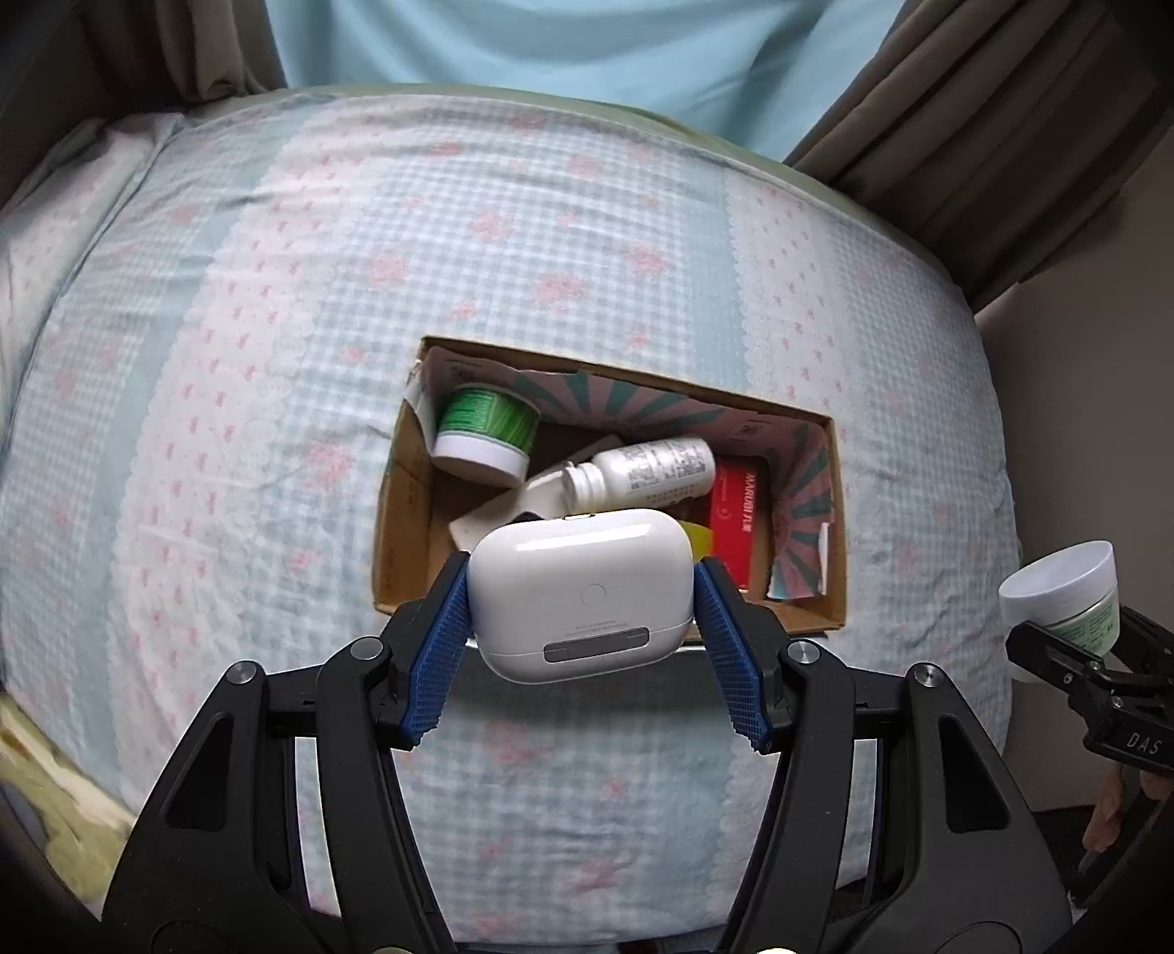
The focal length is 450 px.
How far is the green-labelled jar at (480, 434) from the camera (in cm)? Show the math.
True span ≈ 6.9 cm
Opposite edges: (438, 424), (532, 446)
Span in pixels = √((532 - 438)² + (446 - 424)²) = 97 px
Depth = focal length × true span / span in pixels = 450 × 6.9 / 97 = 32.0 cm
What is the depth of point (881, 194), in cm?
58.9
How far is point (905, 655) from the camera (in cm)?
38.2
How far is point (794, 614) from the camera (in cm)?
31.4
